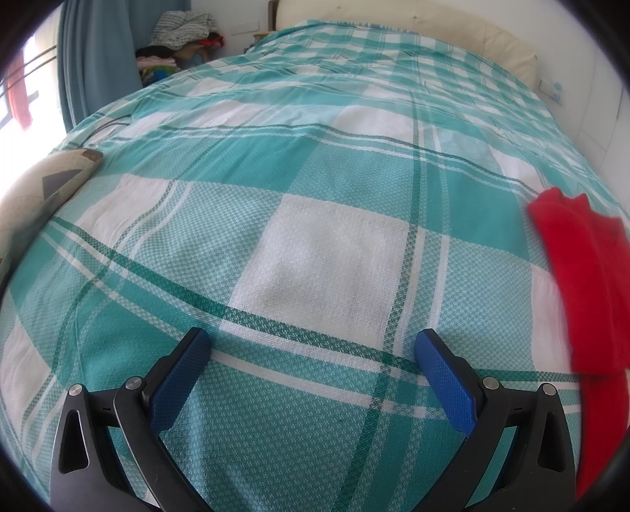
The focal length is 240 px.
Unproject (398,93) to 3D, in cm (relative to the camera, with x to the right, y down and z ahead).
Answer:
(14.5, -28.2, 31.8)

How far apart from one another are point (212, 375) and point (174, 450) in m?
0.041

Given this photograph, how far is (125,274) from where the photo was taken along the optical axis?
0.360ft

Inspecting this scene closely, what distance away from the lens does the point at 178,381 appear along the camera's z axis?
0.068m

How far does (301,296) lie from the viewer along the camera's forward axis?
10.3cm

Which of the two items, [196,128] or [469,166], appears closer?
[469,166]

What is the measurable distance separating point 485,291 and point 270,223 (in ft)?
0.399

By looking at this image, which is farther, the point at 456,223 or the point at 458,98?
the point at 458,98

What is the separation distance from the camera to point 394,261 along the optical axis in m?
0.114

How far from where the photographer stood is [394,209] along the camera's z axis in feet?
0.442

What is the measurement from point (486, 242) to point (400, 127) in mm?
146

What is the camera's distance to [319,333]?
9.3 cm

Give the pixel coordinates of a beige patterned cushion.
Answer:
[39,193]

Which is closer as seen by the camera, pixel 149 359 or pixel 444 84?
pixel 149 359

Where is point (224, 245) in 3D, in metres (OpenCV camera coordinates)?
(-0.045, -0.008, 0.120)

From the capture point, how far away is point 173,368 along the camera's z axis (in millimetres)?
68

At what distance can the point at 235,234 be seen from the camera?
0.410 ft

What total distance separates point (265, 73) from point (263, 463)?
0.606m

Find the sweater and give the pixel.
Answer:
[587,275]
